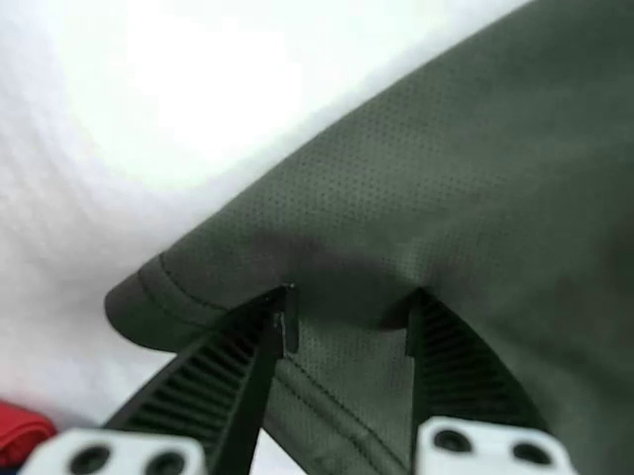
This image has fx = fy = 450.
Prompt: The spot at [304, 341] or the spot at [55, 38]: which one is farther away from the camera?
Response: spot at [304, 341]

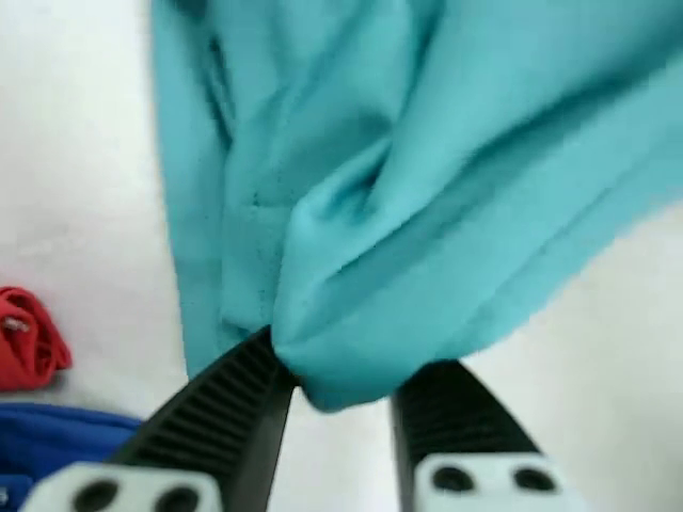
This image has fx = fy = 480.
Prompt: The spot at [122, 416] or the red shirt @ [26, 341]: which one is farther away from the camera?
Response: spot at [122, 416]

